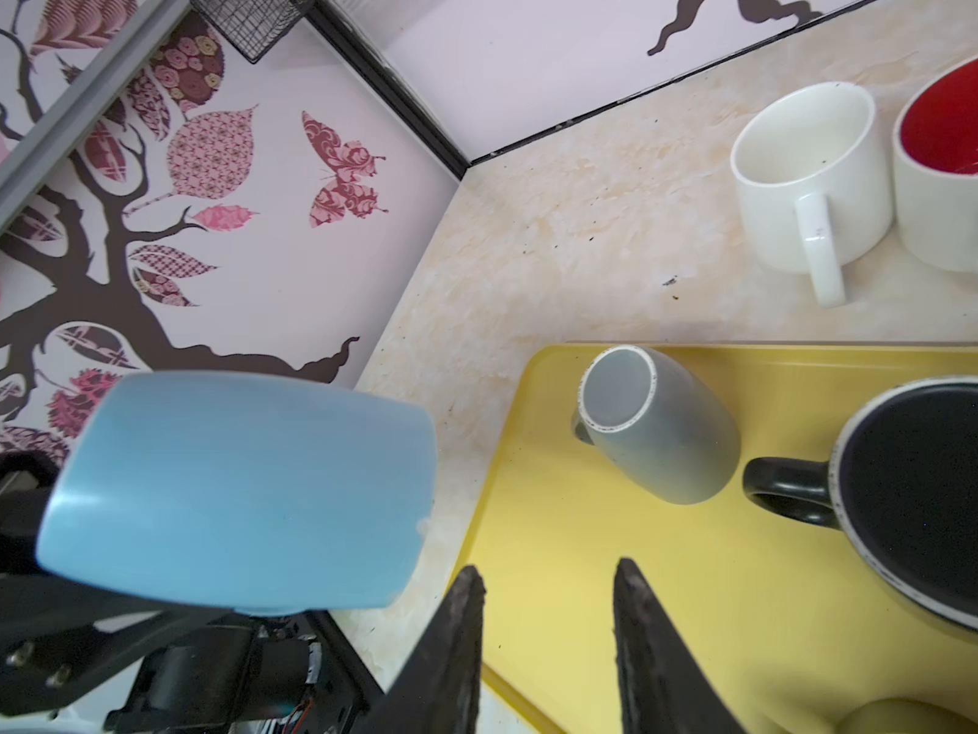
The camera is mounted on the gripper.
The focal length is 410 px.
With pixel columns counted from the left edge, is the centre column minus the yellow tray @ <796, 633>'s column positive or negative?
(A) positive (B) negative

(B)

The grey mug @ <649, 414> sits toward which compass direction, west or east, if this photo was taken with the camera level and looking south?
(A) east (B) west

(B)

